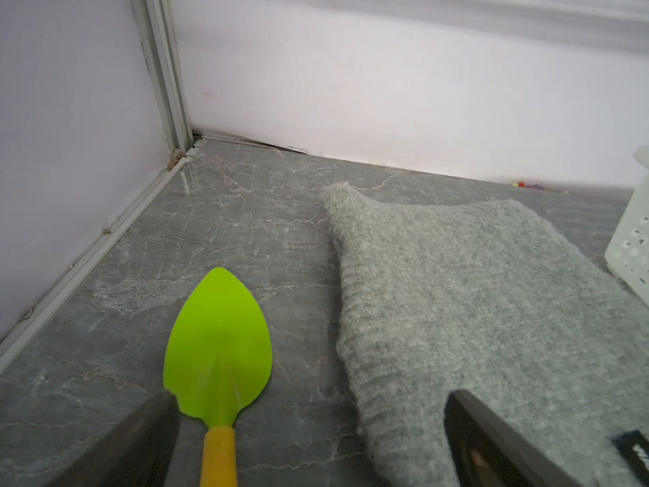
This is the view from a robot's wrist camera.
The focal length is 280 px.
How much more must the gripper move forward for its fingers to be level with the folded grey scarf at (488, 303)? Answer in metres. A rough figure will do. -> 0.10
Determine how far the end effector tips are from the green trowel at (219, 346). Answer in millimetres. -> 125
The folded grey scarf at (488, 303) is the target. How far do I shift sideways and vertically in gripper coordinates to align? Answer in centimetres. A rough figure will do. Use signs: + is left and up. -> -13, -3
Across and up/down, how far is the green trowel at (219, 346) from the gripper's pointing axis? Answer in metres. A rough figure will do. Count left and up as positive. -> 0.06, -0.06
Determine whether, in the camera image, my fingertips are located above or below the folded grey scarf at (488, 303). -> below
